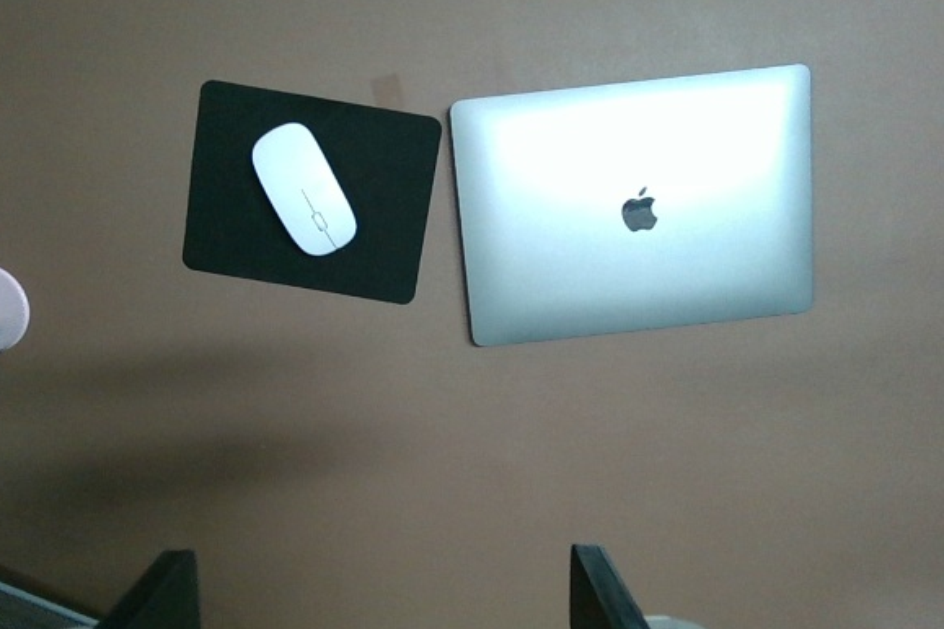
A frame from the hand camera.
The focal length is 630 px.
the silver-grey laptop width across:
0.208 m
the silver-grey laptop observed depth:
0.538 m
